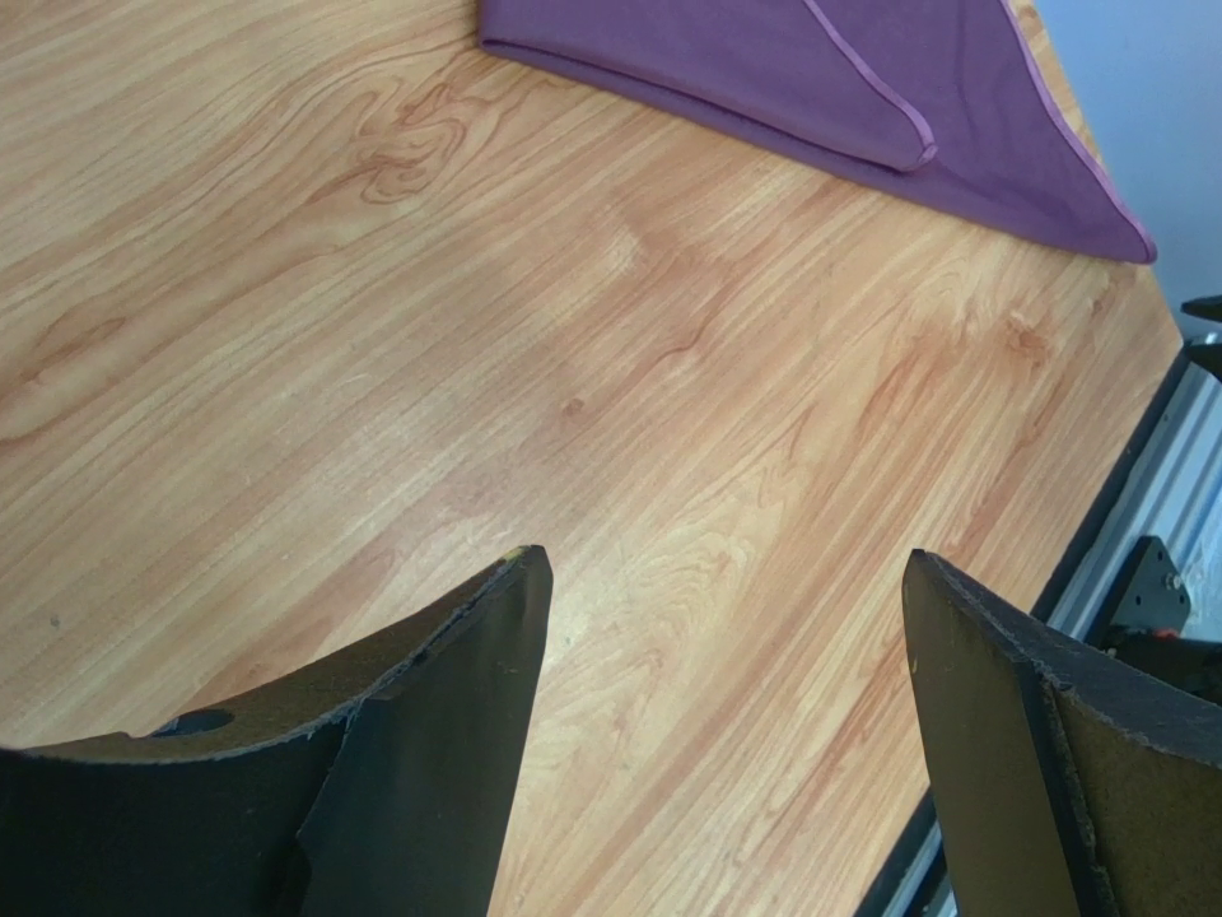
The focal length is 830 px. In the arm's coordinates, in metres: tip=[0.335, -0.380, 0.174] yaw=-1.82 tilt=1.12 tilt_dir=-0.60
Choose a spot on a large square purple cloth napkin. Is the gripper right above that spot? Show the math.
Large square purple cloth napkin: pixel (885, 91)
Going straight down, the gripper lands at: (457, 571)
Error right in the picture ≈ 0.193 m
Error up in the picture ≈ 0.237 m
Picture right, in the arm's axes = (cos(yaw), sin(yaw)) = (cos(-1.82), sin(-1.82)) = (-0.247, -0.969)
Picture up, in the arm's axes = (-sin(yaw), cos(yaw)) = (0.969, -0.247)
Move = error right × picture right + error up × picture up = 0.193 × (-0.247, -0.969) + 0.237 × (0.969, -0.247) = (0.182, -0.246) m
New position = tip + move = (0.335, -0.380) + (0.182, -0.246) = (0.517, -0.626) m
Length of the move = √(0.182² + (-0.246)²) = 0.306 m
Lined up (within 0.02 m)? 0.306 ≥ 0.02, so no
